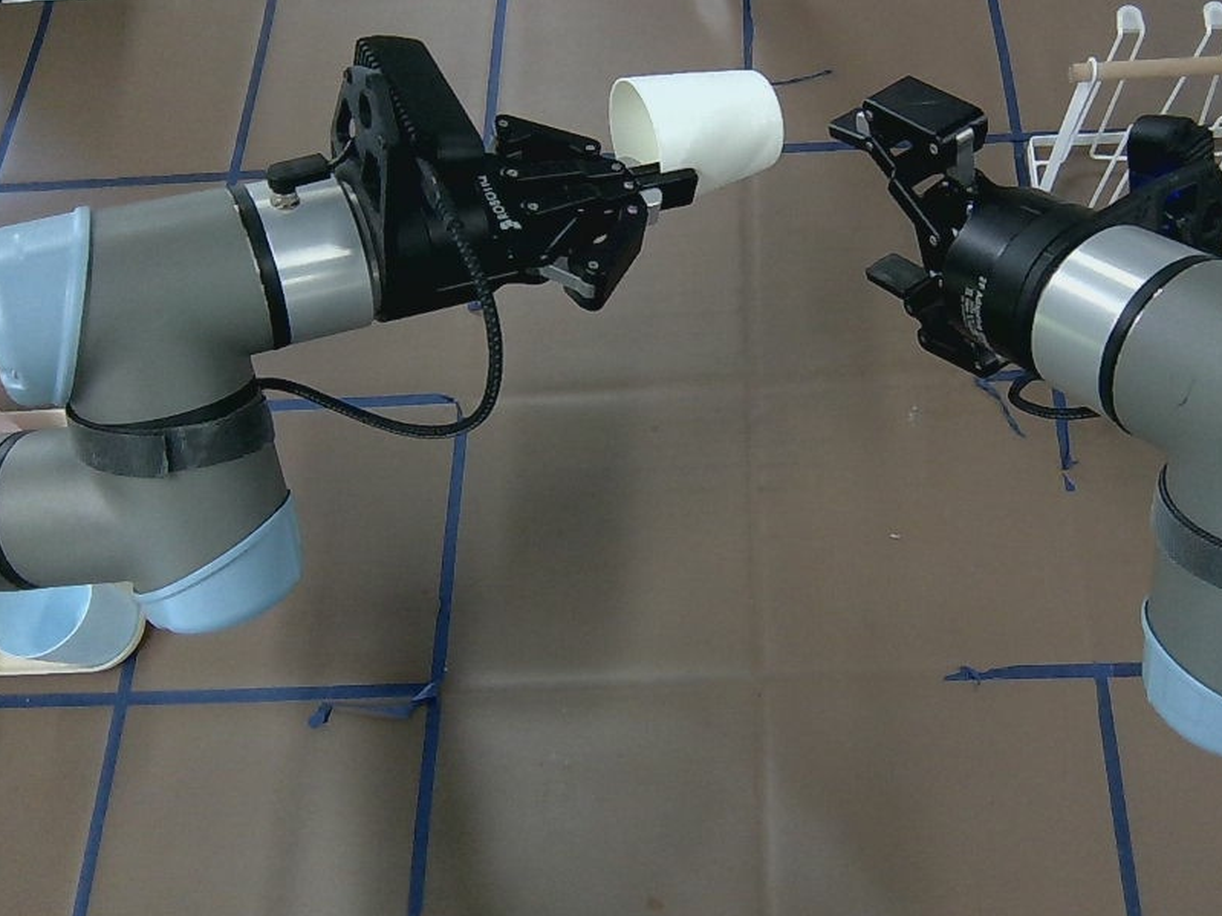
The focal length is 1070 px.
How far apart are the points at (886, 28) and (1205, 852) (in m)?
0.76
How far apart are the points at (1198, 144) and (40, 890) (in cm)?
87.3
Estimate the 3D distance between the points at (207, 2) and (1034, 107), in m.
0.84
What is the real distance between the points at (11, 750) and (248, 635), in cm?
18.5
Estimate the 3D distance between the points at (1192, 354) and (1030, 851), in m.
0.49
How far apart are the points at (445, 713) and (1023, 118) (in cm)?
71.5
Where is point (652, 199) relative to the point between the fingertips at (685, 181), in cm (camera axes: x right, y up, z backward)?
-1.6, -1.7, 3.6
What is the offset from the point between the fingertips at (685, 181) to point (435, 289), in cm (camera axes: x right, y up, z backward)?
-11.4, -7.0, 9.2
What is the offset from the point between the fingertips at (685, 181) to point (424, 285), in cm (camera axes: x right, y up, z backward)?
-11.8, -6.8, 9.5
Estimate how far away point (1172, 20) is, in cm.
102.4
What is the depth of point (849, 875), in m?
0.72
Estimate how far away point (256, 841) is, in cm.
76.0
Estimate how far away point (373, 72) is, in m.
0.46
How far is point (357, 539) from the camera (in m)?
0.85
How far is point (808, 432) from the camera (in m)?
0.86
